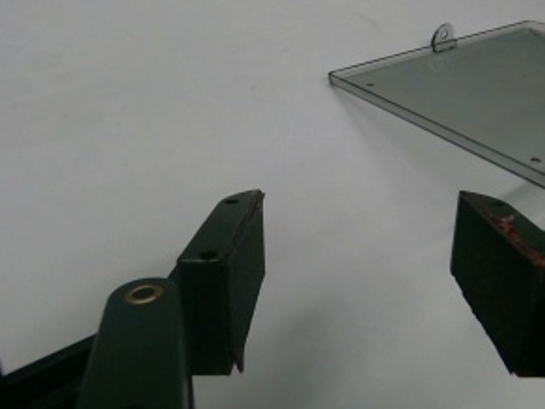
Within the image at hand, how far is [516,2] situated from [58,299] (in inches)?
14.19

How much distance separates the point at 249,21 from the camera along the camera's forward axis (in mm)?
234

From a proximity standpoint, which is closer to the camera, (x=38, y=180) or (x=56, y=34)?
(x=38, y=180)

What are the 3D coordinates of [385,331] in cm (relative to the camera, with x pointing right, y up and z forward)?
(3.7, -4.2, 13.1)

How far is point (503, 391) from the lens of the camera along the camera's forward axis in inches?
4.78

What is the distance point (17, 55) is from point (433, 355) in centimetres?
21.4

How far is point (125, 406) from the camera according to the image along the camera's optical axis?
49mm

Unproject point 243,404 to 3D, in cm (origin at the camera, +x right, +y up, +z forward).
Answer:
(-0.8, -5.6, 11.5)

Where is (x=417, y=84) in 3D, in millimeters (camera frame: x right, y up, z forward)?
(79, 65, 212)

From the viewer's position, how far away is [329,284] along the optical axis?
13.9 cm

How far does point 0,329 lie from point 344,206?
11.6cm

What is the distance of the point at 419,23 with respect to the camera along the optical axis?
257 millimetres

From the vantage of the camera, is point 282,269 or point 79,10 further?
point 79,10

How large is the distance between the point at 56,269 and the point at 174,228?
3.7 cm

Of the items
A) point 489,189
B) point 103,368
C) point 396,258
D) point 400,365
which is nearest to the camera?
point 103,368

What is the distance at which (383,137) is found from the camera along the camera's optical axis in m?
0.19

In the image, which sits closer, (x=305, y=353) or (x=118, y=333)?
(x=118, y=333)

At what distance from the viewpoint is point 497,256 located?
75mm

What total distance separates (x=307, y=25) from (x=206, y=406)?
0.681 feet

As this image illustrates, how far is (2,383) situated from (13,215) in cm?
9.9

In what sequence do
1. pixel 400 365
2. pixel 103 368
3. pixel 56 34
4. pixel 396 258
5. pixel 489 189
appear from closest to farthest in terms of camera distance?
1. pixel 103 368
2. pixel 400 365
3. pixel 396 258
4. pixel 489 189
5. pixel 56 34

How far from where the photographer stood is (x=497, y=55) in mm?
242

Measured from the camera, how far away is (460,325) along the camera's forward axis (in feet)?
0.44
